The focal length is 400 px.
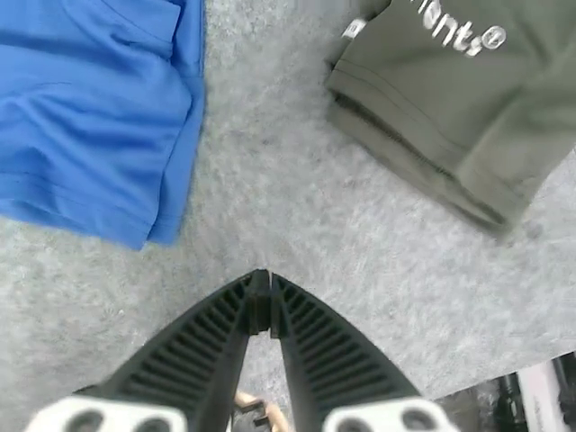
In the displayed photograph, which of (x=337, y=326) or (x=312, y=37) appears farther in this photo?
(x=312, y=37)

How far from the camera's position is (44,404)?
0.262 metres

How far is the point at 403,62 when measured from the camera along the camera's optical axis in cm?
22.0

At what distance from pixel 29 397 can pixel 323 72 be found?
0.909 ft

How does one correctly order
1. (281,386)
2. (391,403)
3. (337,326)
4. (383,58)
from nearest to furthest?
(391,403)
(337,326)
(383,58)
(281,386)

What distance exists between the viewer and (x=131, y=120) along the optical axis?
0.230 m

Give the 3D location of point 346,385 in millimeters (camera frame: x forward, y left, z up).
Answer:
(85, -10, -35)

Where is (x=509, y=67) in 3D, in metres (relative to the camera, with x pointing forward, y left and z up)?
(0.239, -0.125, 0.087)

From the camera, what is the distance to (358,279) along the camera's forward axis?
26.5 cm

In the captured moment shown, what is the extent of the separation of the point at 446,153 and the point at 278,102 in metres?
0.102

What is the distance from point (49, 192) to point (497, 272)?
0.284 m

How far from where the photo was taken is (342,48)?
24.0 cm

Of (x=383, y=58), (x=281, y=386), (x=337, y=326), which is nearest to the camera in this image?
(x=337, y=326)

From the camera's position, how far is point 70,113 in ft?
0.748

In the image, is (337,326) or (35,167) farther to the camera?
(35,167)

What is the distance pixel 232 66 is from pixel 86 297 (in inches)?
6.55

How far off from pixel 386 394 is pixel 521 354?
0.250 metres

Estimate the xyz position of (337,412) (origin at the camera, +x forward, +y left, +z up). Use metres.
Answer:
(0.075, -0.008, -0.036)

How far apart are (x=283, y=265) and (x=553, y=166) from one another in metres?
0.174

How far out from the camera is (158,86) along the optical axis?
0.227 metres

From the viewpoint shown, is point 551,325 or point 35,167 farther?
point 551,325

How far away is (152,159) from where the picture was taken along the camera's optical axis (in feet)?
0.773

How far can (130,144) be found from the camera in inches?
9.16
